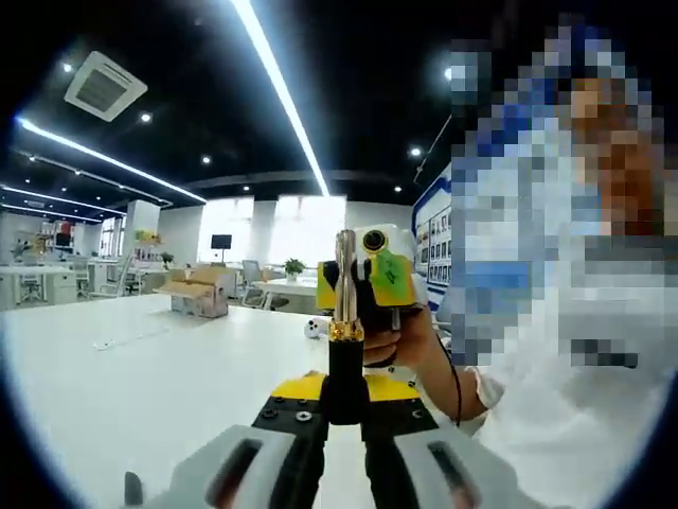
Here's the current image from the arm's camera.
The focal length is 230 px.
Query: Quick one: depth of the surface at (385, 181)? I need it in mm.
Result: 3972 millimeters
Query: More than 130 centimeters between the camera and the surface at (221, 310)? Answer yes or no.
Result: no
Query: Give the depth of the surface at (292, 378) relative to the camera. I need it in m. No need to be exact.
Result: 0.38 meters
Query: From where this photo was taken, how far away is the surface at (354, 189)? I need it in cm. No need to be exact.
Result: 458 centimeters
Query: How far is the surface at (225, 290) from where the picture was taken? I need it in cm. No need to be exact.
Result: 77 centimeters
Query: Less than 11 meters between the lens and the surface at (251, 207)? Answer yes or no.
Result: yes
